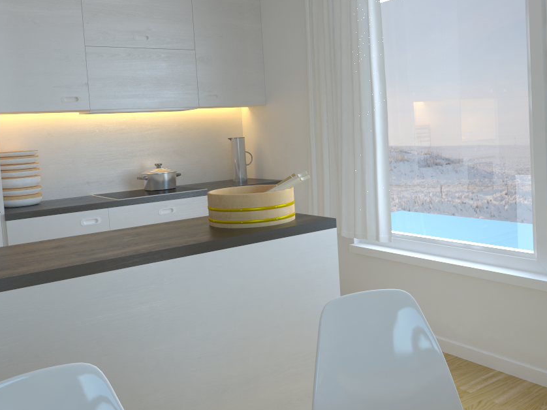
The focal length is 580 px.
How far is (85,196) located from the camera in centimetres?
421

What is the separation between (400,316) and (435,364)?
0.48 feet

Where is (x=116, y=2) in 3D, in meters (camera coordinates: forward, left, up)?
(3.85, 1.06, 1.37)

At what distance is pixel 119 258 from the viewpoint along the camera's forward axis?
1927 millimetres

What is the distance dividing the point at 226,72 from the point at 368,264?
179cm

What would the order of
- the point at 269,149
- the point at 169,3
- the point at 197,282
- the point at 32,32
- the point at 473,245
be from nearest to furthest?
the point at 197,282, the point at 473,245, the point at 32,32, the point at 169,3, the point at 269,149

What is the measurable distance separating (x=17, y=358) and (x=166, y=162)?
114 inches

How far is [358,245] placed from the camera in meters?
3.84

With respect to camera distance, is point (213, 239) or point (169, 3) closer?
point (213, 239)

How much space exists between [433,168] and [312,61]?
1.17 meters

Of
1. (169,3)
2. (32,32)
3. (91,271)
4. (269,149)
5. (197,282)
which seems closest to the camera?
(91,271)

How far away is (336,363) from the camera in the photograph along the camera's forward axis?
4.82 feet

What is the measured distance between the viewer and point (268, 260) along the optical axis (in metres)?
2.26

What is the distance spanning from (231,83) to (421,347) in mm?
3228

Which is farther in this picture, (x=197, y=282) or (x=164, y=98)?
(x=164, y=98)

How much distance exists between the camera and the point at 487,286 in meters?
3.08

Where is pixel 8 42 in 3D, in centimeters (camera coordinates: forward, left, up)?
(350, 162, 99)

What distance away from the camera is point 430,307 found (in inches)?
135

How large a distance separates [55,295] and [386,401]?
40.8 inches

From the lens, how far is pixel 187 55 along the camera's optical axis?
4170 mm

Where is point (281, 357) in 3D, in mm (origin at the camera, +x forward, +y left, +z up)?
(2331, -30, -602)

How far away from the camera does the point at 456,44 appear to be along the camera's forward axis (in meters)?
3.14

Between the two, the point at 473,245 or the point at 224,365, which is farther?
the point at 473,245
